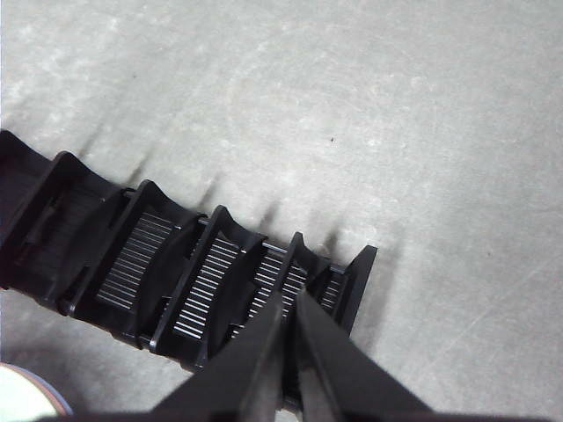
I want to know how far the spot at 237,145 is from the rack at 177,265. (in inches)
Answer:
5.2 in
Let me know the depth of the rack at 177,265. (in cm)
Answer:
33.2 cm
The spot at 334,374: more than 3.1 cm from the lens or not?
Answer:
yes
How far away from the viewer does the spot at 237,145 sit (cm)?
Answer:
38.9 cm
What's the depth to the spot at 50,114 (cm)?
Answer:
41.4 cm
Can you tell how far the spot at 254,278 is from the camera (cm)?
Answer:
32.7 cm
